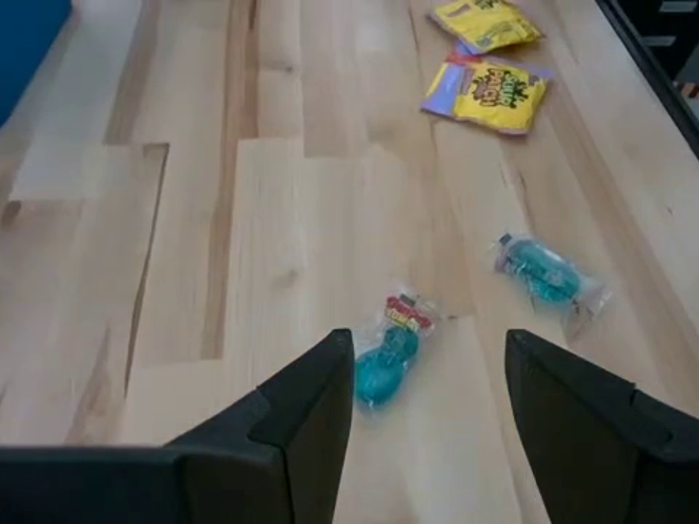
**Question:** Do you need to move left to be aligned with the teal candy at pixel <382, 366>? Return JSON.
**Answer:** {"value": true}

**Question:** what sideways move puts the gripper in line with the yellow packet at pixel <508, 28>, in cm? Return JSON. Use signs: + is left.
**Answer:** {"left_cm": -9}

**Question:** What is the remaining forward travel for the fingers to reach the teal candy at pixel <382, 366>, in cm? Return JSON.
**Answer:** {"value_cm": 10}

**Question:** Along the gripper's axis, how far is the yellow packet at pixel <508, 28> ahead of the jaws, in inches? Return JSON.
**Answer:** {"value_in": 13}

